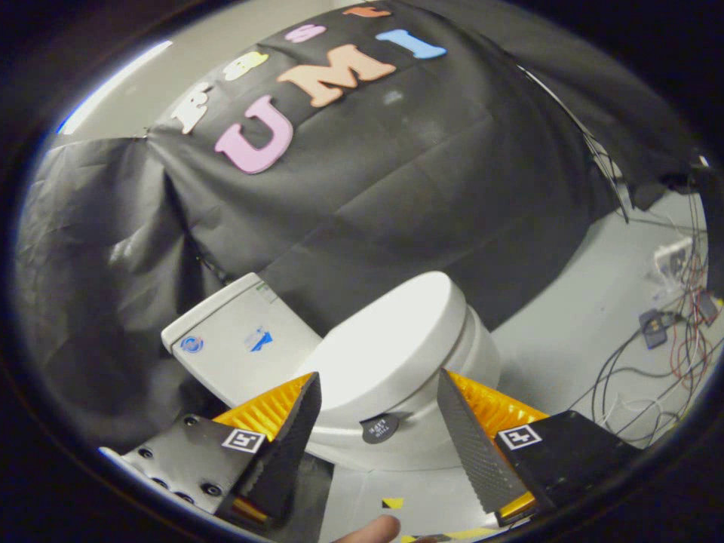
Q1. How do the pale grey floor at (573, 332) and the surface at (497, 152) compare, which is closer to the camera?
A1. The pale grey floor at (573, 332).

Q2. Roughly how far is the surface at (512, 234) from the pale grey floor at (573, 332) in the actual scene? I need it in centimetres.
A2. Close to 41.4 cm.

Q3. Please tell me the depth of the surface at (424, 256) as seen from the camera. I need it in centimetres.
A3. Around 76.2 cm.

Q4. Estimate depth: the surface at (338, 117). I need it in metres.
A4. That's 0.683 m.

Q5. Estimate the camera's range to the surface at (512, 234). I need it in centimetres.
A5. Looks like 70.2 cm.

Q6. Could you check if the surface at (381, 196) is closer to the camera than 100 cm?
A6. yes

